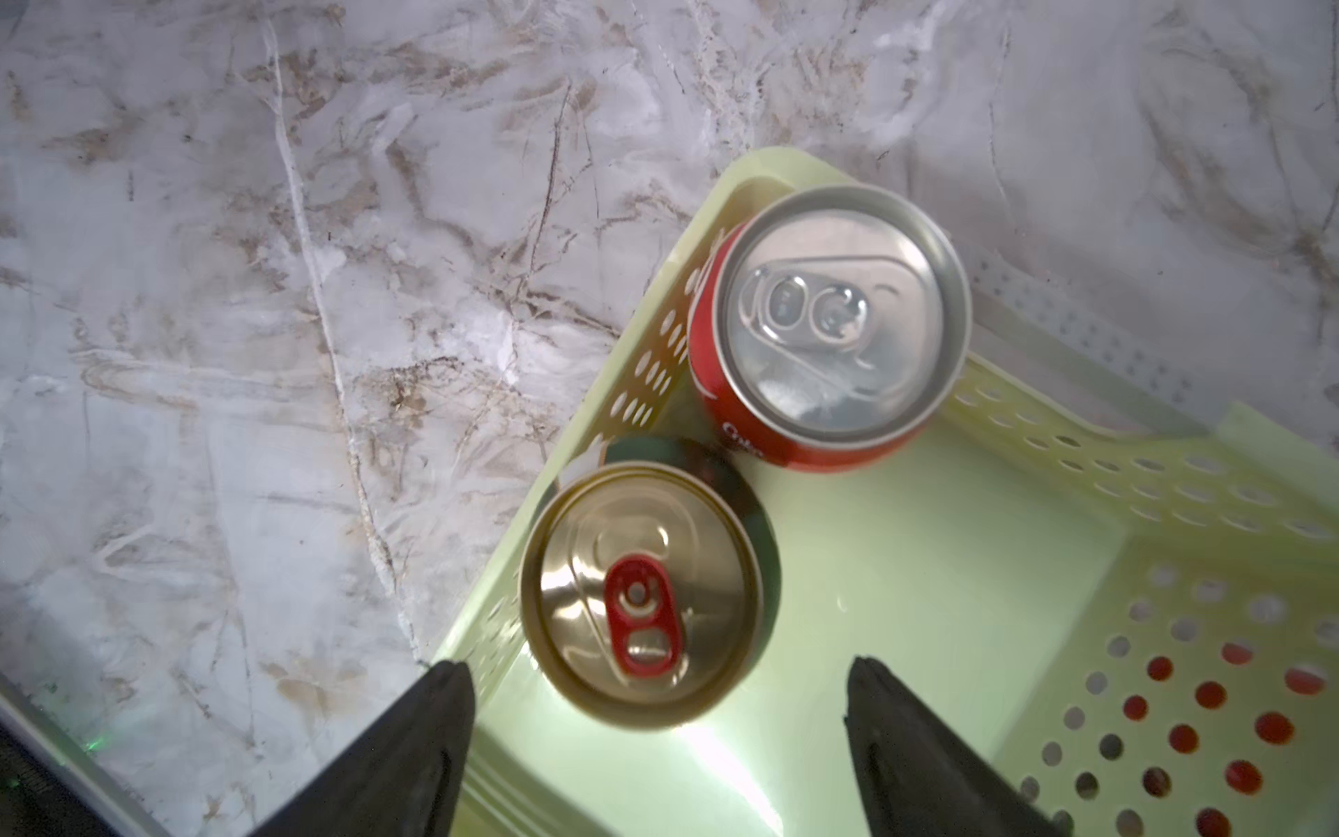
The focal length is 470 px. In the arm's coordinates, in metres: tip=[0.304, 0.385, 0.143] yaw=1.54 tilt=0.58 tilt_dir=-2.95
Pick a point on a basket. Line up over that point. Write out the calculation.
Basket: pixel (942, 579)
Where the gripper would land: (667, 669)
Error right in the picture ≈ 0.103 m
Error up in the picture ≈ -0.004 m
Picture right, in the arm's axes = (cos(yaw), sin(yaw)) = (cos(1.54), sin(1.54)) = (0.031, 1.000)
Picture up, in the arm's axes = (-sin(yaw), cos(yaw)) = (-1.000, 0.031)
Move = error right × picture right + error up × picture up = 0.103 × (0.031, 1.000) + (-0.004) × (-1.000, 0.031) = (0.007, 0.103) m
New position = tip + move = (0.304, 0.385) + (0.007, 0.103) = (0.311, 0.488) m
Length of the move = √(0.007² + 0.103²) = 0.103 m
Lined up already (within 0.02 m)? 0.103 ≥ 0.02, so no
